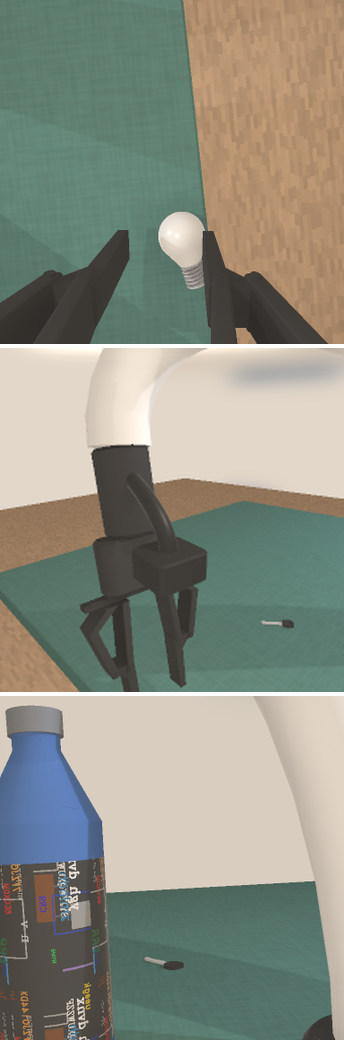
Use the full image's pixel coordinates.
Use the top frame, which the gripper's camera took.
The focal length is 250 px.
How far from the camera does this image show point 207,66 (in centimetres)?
90.2

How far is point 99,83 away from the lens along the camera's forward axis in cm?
19.7

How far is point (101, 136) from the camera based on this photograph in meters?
0.198

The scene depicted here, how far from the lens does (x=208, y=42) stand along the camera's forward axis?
2.952ft

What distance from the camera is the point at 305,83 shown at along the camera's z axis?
86.7cm

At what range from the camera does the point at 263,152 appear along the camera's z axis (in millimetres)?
889

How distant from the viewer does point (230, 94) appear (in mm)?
896

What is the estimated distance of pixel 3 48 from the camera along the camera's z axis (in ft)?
0.670

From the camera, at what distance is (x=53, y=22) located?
0.655 ft
